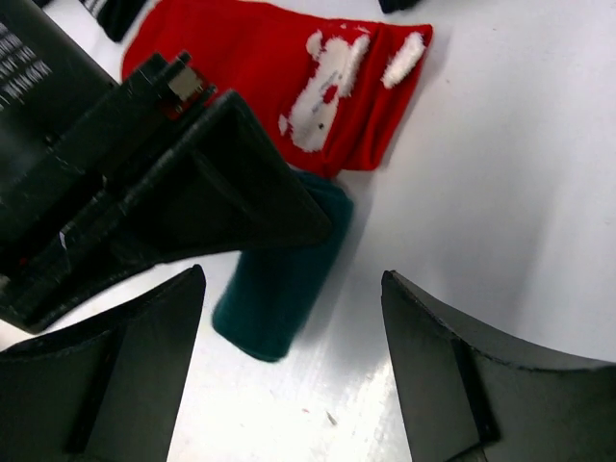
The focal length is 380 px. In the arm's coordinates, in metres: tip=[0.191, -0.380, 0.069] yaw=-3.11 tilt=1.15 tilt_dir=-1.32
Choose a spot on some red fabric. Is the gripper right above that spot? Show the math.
Red fabric: at (246, 45)
Where the gripper would land: (342, 288)
Offset right in the picture ≈ -0.062 m
Offset up in the picture ≈ 0.161 m
Picture right, in the arm's axes = (cos(yaw), sin(yaw)) = (cos(-3.11), sin(-3.11)) = (-1.000, -0.032)
Picture up, in the arm's axes = (-sin(yaw), cos(yaw)) = (0.032, -1.000)
Move = offset right * picture right + offset up * picture up = -0.062 * (-1.000, -0.032) + 0.161 * (0.032, -1.000) = (0.067, -0.159) m
Goal = tip + move = (0.191, -0.380) + (0.067, -0.159) = (0.258, -0.539) m
Length of the move = sqrt(0.067^2 + (-0.159)^2) = 0.173 m
Lined up (within 0.02 m)? 0.173 >= 0.02, so no
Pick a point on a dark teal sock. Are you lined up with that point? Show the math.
Dark teal sock: at (272, 291)
Where the gripper would land: (342, 288)
Offset right in the picture ≈ -0.023 m
Offset up in the picture ≈ -0.003 m
Picture right, in the arm's axes = (cos(yaw), sin(yaw)) = (cos(-3.11), sin(-3.11)) = (-1.000, -0.032)
Picture up, in the arm's axes = (-sin(yaw), cos(yaw)) = (0.032, -1.000)
Move = offset right * picture right + offset up * picture up = -0.023 * (-1.000, -0.032) + (-0.003) * (0.032, -1.000) = (0.023, 0.004) m
Goal = tip + move = (0.191, -0.380) + (0.023, 0.004) = (0.214, -0.376) m
Length of the move = sqrt(0.023^2 + 0.004^2) = 0.023 m
Lined up (within 0.02 m)? 0.023 >= 0.02, so no
